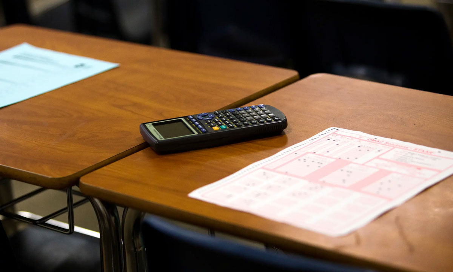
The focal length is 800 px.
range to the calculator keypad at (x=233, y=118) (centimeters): 100.3
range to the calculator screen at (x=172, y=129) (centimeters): 98.0
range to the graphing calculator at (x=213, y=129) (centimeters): 97.2
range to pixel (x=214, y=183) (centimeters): 87.8
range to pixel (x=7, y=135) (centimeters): 102.0
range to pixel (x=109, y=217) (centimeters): 96.1
